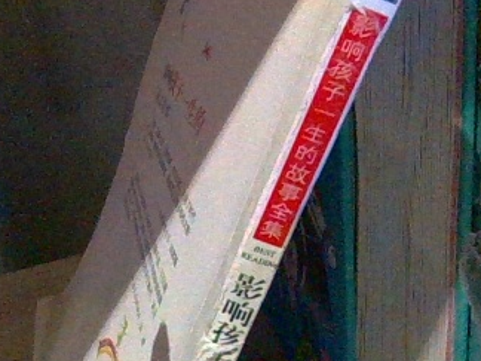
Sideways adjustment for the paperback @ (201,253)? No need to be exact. left by 2 mm
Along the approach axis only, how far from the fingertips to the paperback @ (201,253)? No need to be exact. 20 mm
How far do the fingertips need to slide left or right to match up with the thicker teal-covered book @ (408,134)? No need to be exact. right by 56 mm
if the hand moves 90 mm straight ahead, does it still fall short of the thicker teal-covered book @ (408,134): no
